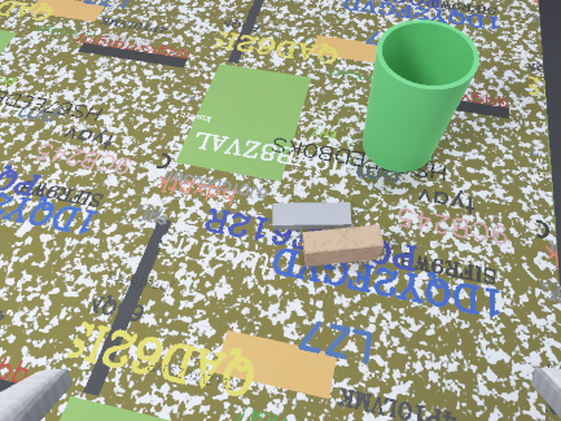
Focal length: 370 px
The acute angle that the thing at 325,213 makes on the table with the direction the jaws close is 1 degree.
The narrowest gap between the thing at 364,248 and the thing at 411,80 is 6.7 cm.
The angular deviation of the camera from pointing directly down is 31 degrees.
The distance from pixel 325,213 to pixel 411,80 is 13.1 cm.
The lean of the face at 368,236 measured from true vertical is 90 degrees.
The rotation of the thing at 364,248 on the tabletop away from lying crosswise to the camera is 4 degrees.
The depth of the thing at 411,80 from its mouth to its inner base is 8.5 cm.
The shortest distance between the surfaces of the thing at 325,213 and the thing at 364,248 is 1.1 cm.
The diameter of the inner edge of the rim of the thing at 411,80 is 6.1 cm.
